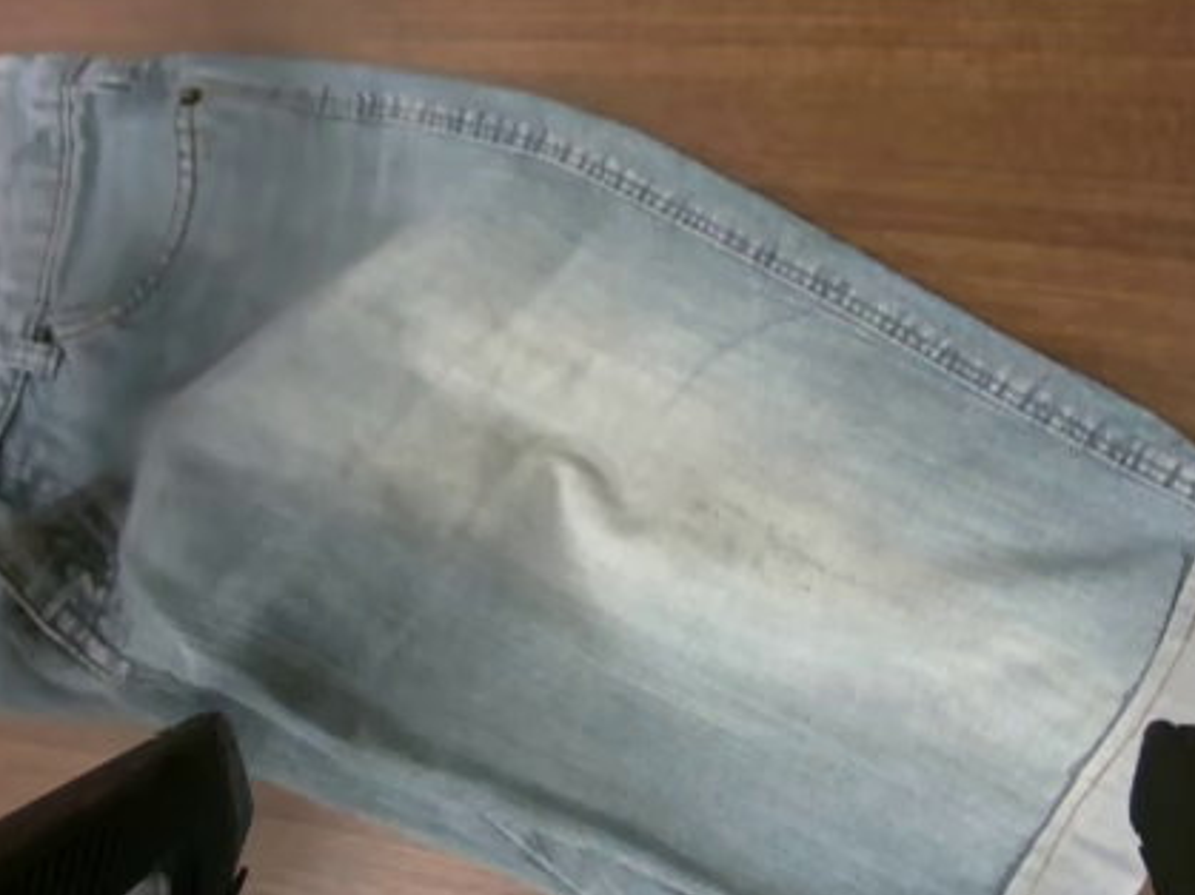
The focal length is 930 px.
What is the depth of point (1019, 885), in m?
0.30
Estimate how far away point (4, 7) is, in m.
0.40
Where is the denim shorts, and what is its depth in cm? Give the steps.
Position in the image: (423, 443)
Edges: (463, 853), (706, 172)
Size in pixels = √((706 − 463)² + (853 − 172)²) = 723 px
Actual size ≈ 26.4 cm
Distance = focal length × actual size / size in pixels = 930 × 26.4 / 723 = 34.0 cm
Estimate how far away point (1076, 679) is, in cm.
30.2
